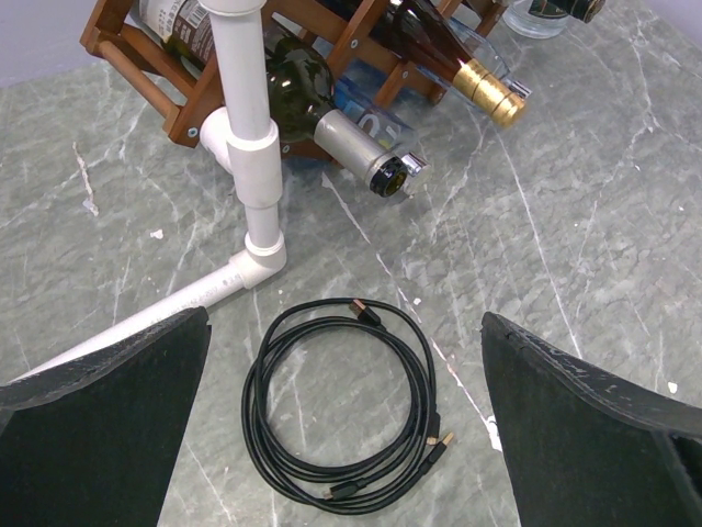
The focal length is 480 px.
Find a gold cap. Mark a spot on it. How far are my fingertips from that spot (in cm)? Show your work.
Where the fingertips would meet: at (343, 322), depth ≈ 14.9 cm
Gold cap: at (475, 81), depth ≈ 40.7 cm
Forward = object depth − fingertip depth = 40.7 − 14.9 = 25.8 cm
Right of the fingertips ≈ 10.3 cm
Down from the fingertips ≈ -17.6 cm
Distance = √(forward² + right² + down²) = √(25.8² + 10.3² + (-17.6)²) = 32.9 cm
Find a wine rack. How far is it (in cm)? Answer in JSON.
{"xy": [113, 41], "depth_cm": 35.6}
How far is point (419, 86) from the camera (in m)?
0.550
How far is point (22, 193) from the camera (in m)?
0.470
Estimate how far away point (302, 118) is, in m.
0.340
